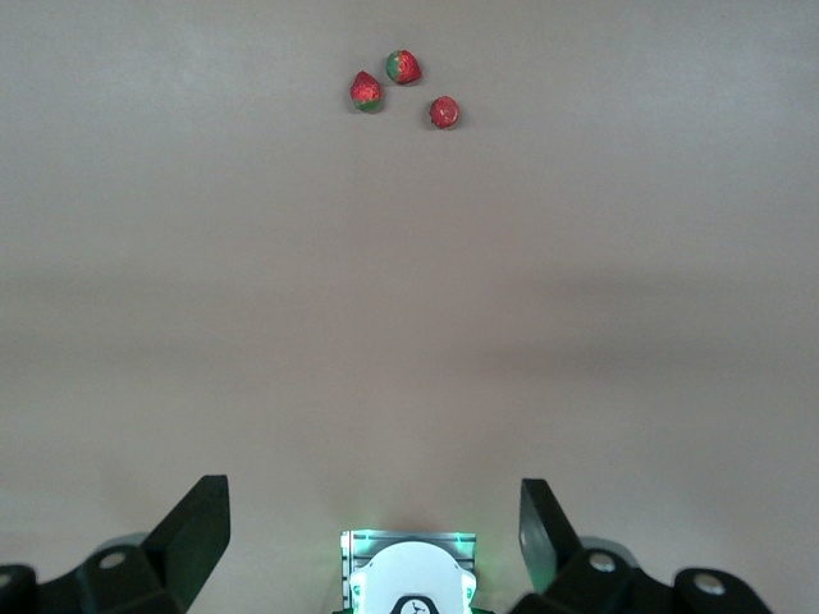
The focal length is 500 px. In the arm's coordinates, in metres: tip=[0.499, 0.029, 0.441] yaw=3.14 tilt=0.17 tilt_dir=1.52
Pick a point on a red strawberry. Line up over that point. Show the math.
Red strawberry: at (365, 92)
Going straight down, the gripper lands at: (402, 252)
Gap right in the image: about -0.036 m
Gap up in the image: about 0.174 m
Image right, in the arm's axes = (cos(yaw), sin(yaw)) = (cos(3.14), sin(3.14)) = (-1.000, 0.002)
Image up, in the arm's axes = (-sin(yaw), cos(yaw)) = (-0.002, -1.000)
Move = gap right * image right + gap up * image up = -0.036 * (-1.000, 0.002) + 0.174 * (-0.002, -1.000) = (0.036, -0.174) m
Goal = tip + move = (0.499, 0.029) + (0.036, -0.174) = (0.535, -0.145) m
Length of the move = sqrt(0.036^2 + (-0.174)^2) = 0.178 m
Lined up already (within 0.02 m)? 0.178 >= 0.02, so no
